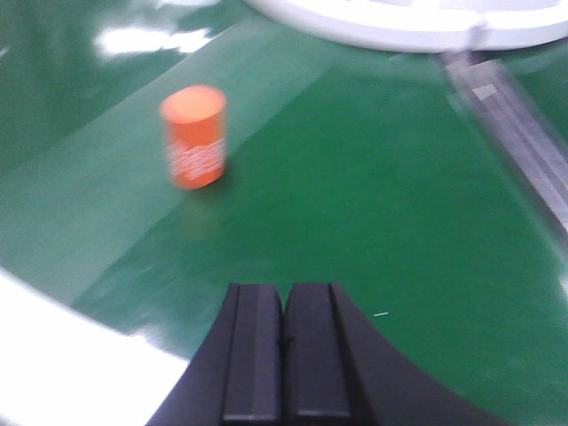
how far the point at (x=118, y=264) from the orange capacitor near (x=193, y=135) The distance is about 119 mm.
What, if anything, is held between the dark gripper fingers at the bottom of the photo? Nothing
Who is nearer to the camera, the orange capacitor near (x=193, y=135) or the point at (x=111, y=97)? That's the orange capacitor near (x=193, y=135).
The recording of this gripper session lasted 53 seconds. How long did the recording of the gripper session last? 53 seconds
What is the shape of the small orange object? It is shaped like a short cylinder.
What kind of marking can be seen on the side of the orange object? It has faint, pale markings on the lower part of its side.
